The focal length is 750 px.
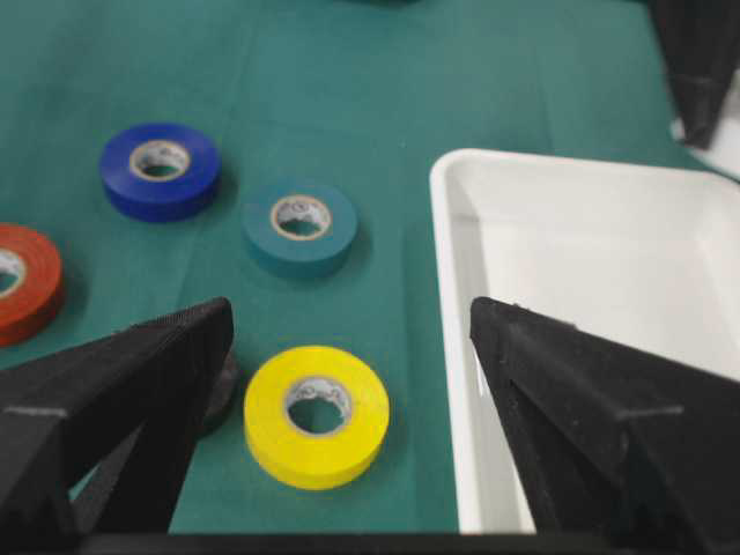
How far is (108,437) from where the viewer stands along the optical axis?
0.097 metres

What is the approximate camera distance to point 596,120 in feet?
1.978

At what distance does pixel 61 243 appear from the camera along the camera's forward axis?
0.445 m

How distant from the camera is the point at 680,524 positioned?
3.05 inches

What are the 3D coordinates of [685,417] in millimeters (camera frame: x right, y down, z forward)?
(37, 15, 86)

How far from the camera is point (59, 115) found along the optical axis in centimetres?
51.2

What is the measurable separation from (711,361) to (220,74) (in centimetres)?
39.7

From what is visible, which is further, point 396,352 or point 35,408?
point 396,352

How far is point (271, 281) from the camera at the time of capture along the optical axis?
1.481 ft

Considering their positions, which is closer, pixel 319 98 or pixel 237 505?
pixel 237 505

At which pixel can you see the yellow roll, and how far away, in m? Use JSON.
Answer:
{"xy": [315, 414], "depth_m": 0.400}

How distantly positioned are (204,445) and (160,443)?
26.4 cm

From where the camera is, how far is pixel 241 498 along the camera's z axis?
36.6 cm

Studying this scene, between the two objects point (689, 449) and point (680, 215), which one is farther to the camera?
point (680, 215)

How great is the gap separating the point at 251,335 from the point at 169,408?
0.297m

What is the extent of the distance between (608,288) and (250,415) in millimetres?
251

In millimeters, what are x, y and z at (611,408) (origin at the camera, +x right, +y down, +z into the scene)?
(30, 15, 91)

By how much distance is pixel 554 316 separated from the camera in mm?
466
